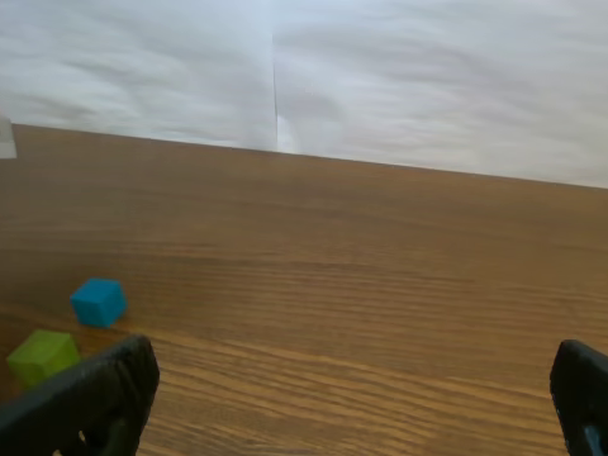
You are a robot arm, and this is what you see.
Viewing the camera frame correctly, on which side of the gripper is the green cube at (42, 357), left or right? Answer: left
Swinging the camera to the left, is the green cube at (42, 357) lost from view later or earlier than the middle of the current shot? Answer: later
